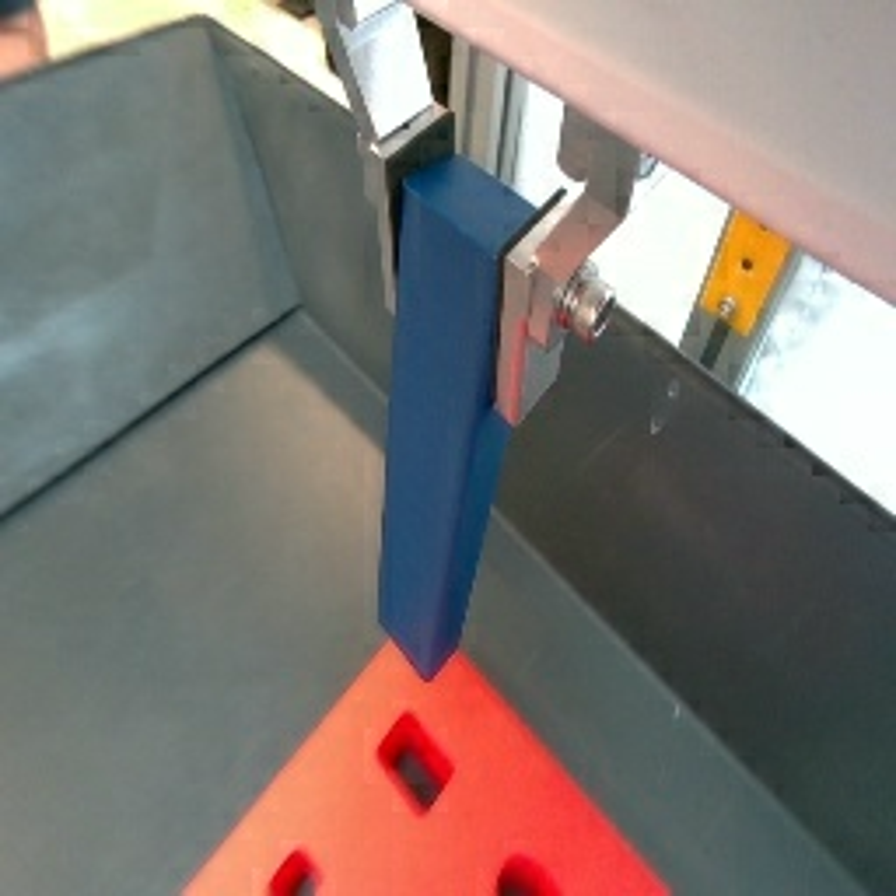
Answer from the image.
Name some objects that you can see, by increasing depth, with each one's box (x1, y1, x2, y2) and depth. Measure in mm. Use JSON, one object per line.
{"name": "yellow metal bracket", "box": [700, 210, 791, 336], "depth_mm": 303}
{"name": "red board with holes", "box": [186, 644, 668, 896], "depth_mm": 313}

